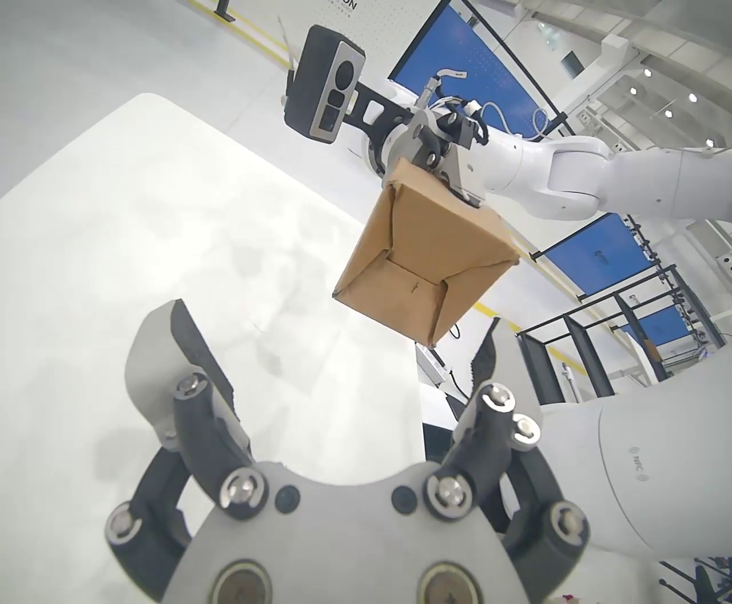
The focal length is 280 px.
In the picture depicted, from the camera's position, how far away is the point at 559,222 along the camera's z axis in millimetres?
3258

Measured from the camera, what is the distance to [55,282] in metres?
0.25

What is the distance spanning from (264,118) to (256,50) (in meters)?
0.95

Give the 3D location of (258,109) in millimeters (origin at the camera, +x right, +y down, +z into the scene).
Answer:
(-588, -1277, 1718)

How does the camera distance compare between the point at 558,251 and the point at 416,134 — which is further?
the point at 558,251

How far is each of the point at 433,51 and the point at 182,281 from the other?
2883mm

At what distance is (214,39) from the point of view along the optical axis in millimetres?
1813

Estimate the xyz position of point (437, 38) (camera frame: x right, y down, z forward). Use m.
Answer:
(0.702, -2.152, 2.058)

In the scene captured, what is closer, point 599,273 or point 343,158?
point 343,158

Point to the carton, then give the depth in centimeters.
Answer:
(423, 258), 16.0 centimeters

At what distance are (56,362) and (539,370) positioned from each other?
2602mm

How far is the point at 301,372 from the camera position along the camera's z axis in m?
0.36

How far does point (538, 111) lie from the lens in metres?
2.31

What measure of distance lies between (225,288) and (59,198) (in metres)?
0.20

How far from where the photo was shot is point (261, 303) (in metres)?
0.37

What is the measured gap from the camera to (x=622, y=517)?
291 millimetres

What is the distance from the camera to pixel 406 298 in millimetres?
176

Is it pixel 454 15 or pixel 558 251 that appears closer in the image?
pixel 454 15
